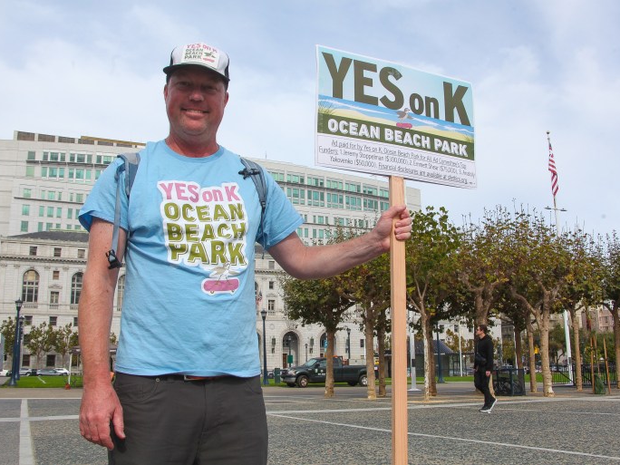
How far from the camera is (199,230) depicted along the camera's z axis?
7.45 ft

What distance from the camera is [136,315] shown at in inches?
86.4

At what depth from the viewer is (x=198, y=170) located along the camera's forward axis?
2415 mm

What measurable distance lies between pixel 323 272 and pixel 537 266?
20.3 metres

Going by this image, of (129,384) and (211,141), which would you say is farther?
(211,141)

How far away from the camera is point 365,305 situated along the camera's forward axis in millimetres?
22388

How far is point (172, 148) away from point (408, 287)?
1797cm

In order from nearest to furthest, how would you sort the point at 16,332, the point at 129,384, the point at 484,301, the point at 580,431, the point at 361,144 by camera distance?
the point at 129,384 → the point at 361,144 → the point at 580,431 → the point at 484,301 → the point at 16,332

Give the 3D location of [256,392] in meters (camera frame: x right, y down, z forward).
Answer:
(-0.20, 0.59, 2.28)

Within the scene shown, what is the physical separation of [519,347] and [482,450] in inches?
870

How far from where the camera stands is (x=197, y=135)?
245cm

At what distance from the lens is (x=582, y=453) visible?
666 centimetres

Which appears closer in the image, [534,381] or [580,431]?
[580,431]

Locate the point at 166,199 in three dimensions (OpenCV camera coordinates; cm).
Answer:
(-53, -12, 228)

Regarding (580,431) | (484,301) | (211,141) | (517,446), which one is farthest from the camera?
(484,301)

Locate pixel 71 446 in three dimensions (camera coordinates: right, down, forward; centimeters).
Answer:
(-304, 272, 786)

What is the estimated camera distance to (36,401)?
1909 centimetres

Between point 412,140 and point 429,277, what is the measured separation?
16.5 meters

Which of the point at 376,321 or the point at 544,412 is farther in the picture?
the point at 376,321

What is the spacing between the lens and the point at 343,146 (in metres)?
3.49

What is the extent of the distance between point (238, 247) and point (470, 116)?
226 cm

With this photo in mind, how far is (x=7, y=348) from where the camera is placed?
74.4 m

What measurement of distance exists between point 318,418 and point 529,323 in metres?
16.4
